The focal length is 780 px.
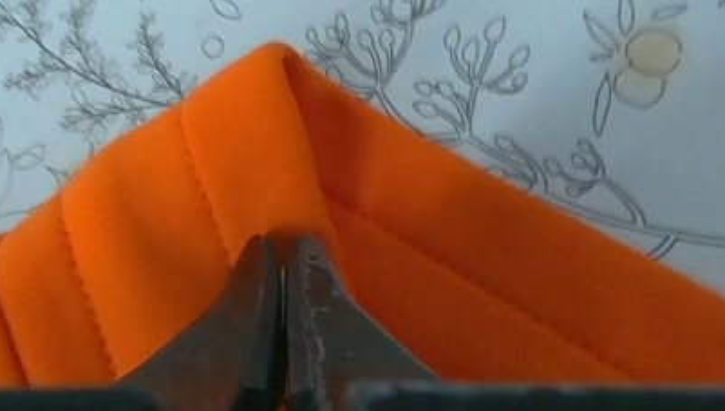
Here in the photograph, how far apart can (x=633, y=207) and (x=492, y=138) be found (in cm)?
3.1

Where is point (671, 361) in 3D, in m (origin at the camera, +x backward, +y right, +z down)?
(-0.141, 0.052, 0.026)

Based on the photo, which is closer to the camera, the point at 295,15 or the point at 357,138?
the point at 357,138

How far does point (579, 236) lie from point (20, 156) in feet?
0.471

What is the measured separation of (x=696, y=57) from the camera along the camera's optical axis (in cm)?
16.0

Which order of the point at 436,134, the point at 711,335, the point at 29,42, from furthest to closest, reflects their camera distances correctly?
the point at 29,42 > the point at 436,134 > the point at 711,335

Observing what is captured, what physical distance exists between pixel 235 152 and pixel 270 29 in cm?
5.4

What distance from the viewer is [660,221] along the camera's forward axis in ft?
0.504

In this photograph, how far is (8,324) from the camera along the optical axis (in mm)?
147

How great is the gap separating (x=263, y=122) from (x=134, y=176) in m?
0.027

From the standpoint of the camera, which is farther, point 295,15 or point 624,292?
point 295,15

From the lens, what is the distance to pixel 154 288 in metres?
0.141

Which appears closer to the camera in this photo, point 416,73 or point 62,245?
point 62,245

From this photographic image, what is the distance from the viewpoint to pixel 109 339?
140 mm

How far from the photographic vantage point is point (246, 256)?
128 mm

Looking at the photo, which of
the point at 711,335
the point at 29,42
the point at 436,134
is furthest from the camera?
the point at 29,42

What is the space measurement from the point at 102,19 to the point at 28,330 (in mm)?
99

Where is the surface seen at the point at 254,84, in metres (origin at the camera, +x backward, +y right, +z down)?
(-0.152, -0.022, -0.024)

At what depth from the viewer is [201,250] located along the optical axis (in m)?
0.143

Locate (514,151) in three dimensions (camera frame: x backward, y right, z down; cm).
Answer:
(-16.5, 3.1, -1.1)

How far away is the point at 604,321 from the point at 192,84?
4.35 inches

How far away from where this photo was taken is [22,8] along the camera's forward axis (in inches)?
8.56

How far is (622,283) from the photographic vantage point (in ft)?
0.475
